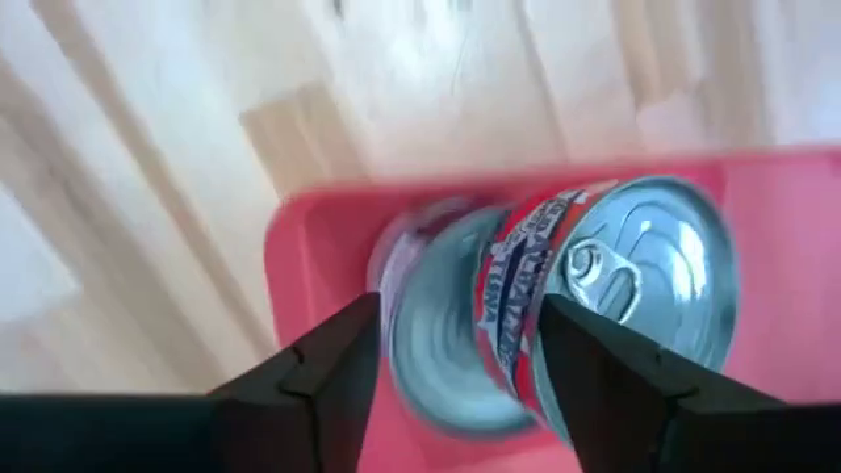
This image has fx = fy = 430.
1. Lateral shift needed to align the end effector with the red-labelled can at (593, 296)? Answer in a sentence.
That's 3.8 centimeters right.
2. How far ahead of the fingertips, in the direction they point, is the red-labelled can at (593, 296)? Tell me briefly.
The red-labelled can at (593, 296): 1.1 centimeters.
